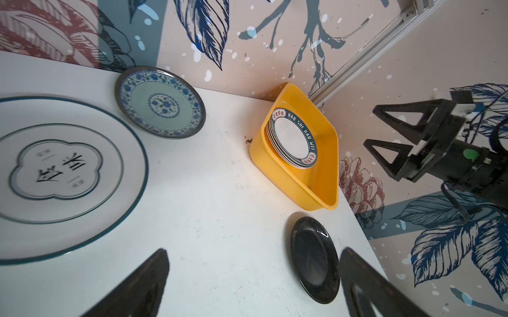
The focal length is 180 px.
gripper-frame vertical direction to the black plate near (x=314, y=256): down
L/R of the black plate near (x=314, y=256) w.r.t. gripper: right
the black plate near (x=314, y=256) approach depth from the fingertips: 7 inches
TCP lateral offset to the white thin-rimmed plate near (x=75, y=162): 9 inches left
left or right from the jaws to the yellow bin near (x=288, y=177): right
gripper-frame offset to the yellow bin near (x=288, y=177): 3 inches right, 5 inches down and 10 inches forward
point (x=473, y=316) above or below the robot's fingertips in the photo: below
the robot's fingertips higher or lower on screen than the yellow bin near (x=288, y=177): lower
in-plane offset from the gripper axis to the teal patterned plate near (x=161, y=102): 7 inches left and 1 inch up
